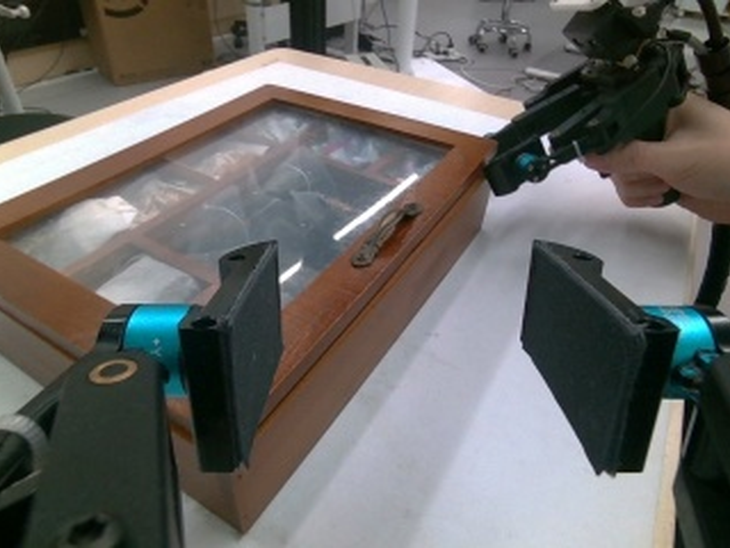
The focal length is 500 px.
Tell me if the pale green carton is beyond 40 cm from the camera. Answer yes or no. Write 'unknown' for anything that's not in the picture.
unknown
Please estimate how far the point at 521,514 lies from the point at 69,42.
284.5 cm
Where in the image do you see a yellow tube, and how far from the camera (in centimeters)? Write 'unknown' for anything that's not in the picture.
unknown
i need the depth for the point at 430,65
265.9 cm
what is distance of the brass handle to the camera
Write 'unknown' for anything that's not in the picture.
24.6 cm
